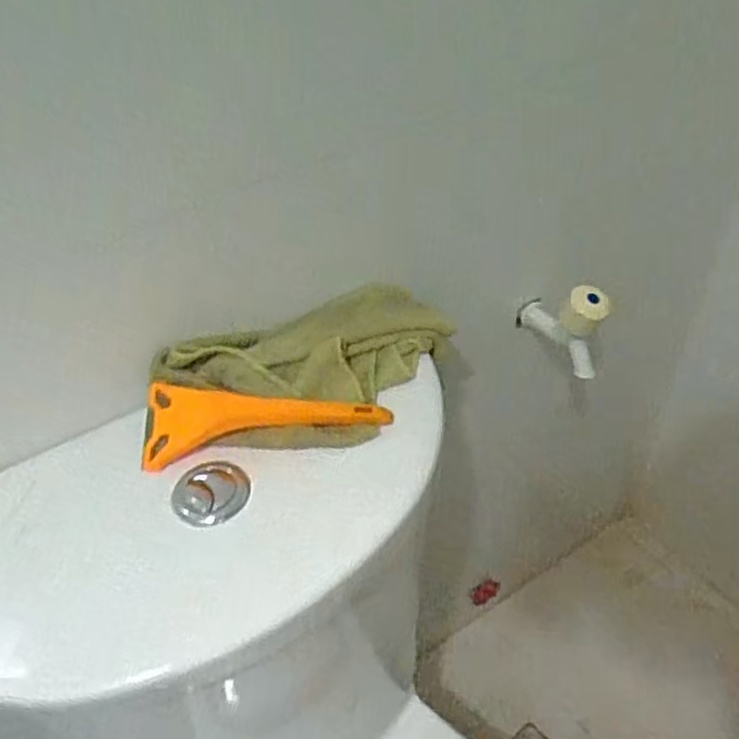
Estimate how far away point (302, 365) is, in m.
0.484
